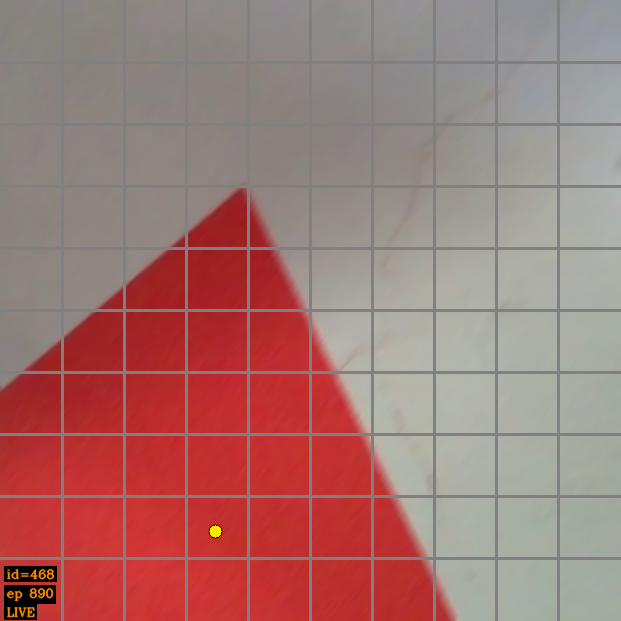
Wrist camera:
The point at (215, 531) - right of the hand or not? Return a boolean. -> false
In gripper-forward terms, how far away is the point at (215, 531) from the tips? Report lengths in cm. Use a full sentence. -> To be level with the point at (215, 531), the gripper must still advance 9.7cm.
